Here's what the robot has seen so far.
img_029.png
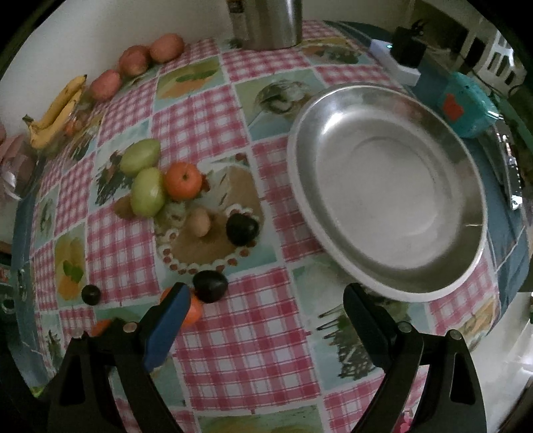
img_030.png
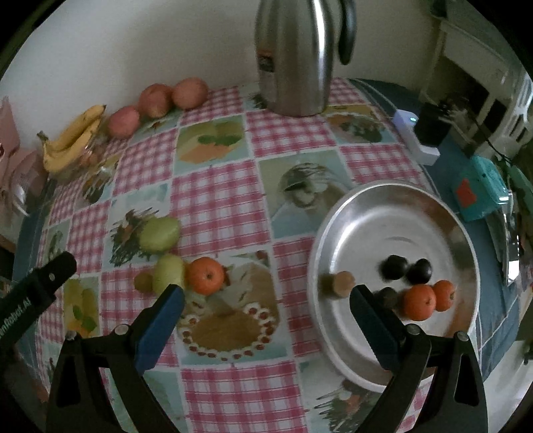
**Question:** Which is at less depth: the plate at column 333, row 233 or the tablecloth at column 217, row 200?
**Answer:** The plate

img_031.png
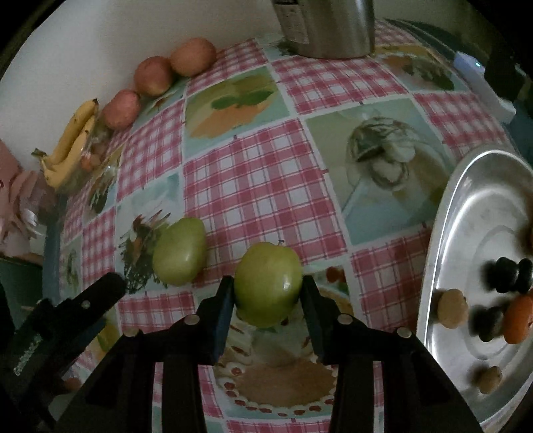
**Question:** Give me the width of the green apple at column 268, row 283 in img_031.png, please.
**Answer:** 3.5 centimeters

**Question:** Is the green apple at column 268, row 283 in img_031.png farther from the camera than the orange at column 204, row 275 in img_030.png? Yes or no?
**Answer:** No

